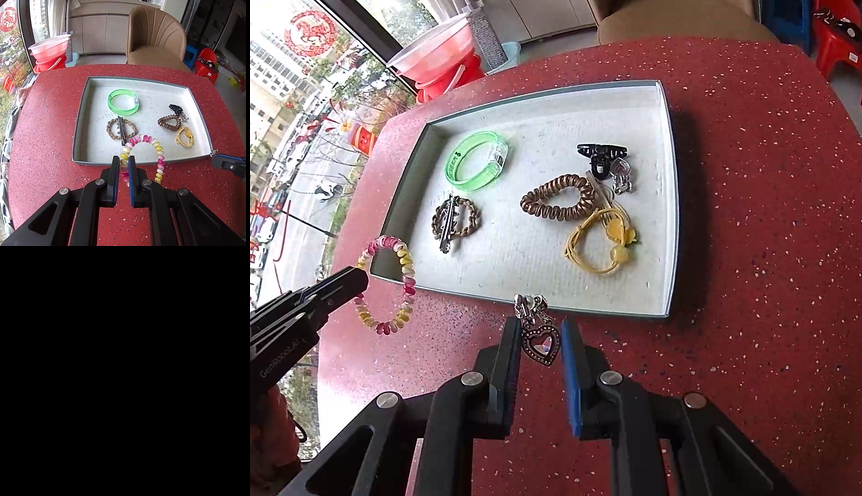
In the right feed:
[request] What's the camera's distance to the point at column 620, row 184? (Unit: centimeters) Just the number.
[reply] 22.1
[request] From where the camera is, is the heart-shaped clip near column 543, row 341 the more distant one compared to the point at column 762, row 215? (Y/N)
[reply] N
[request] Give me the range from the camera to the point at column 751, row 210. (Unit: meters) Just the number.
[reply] 0.185
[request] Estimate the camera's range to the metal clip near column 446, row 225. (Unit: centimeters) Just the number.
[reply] 26.5
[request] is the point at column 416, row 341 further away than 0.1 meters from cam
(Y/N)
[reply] Y
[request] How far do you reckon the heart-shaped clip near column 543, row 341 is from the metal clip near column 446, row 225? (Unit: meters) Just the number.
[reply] 0.189
